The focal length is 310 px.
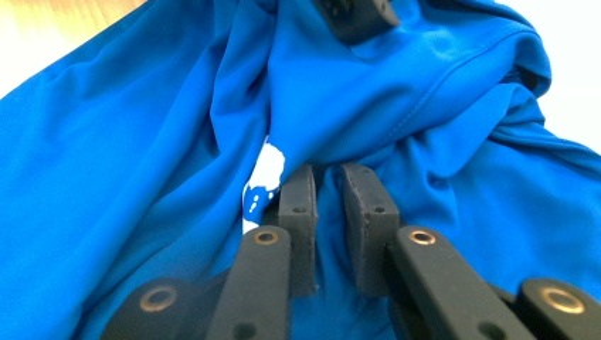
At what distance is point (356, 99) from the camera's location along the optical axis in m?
0.09

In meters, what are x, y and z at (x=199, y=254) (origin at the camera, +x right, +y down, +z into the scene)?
(-0.028, 0.024, 0.087)

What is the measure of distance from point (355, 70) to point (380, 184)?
0.04 m

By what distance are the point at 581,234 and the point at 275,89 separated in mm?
99

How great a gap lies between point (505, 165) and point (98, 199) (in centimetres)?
12.9

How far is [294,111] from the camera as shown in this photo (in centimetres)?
9.3

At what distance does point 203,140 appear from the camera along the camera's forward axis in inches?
4.30

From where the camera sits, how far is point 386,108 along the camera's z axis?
0.09 metres

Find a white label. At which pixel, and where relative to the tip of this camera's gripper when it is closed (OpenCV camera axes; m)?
(265,179), offset (-0.019, -0.004, -0.021)

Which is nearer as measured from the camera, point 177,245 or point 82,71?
point 177,245

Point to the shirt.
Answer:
(107, 176)

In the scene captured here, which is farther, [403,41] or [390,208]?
[403,41]

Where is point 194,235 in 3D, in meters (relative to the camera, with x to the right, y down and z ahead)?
(-0.030, 0.019, 0.088)

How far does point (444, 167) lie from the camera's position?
0.10m

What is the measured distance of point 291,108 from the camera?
0.09 metres

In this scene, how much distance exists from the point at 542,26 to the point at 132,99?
0.21 meters

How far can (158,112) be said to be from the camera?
0.12 metres

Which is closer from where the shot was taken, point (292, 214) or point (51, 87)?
point (292, 214)

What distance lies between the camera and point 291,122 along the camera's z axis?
93mm
